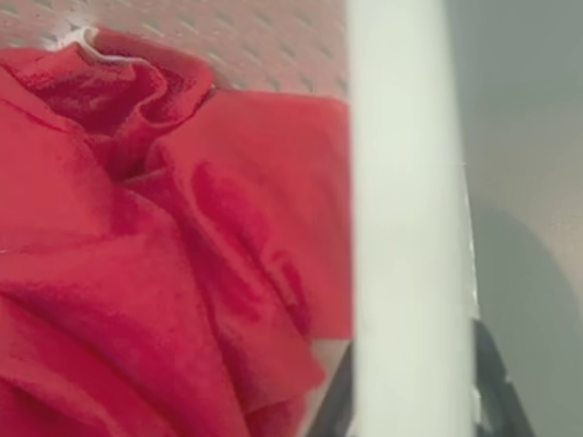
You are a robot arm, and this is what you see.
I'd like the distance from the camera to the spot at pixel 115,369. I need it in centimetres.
17.5 centimetres

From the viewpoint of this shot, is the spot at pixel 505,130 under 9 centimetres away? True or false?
false

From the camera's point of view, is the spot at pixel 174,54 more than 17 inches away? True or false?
false

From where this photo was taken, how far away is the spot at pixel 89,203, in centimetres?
18.1 centimetres

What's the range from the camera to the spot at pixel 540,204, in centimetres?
19.7 centimetres

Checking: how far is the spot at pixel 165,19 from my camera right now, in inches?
7.6 inches

